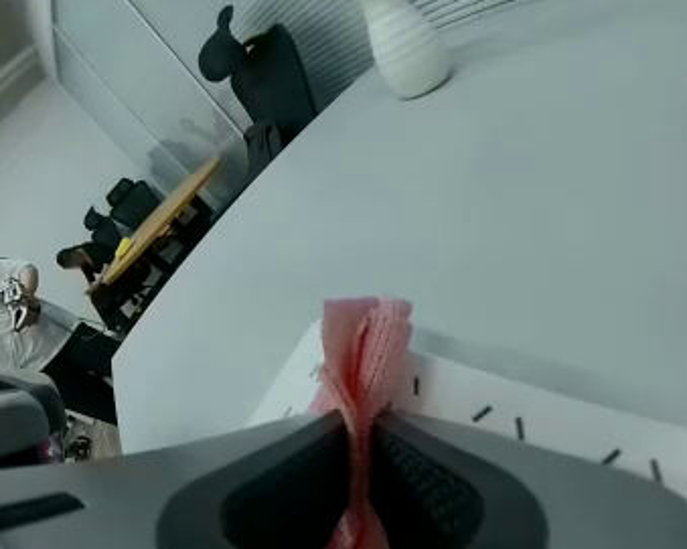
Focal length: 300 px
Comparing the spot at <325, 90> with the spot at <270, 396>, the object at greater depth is the spot at <325, 90>.
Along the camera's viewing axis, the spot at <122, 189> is 3010 millimetres out.
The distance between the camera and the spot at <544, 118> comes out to 215 millimetres.
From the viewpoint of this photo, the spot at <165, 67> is 1383 millimetres away.
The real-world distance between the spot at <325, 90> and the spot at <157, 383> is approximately 1112 millimetres.
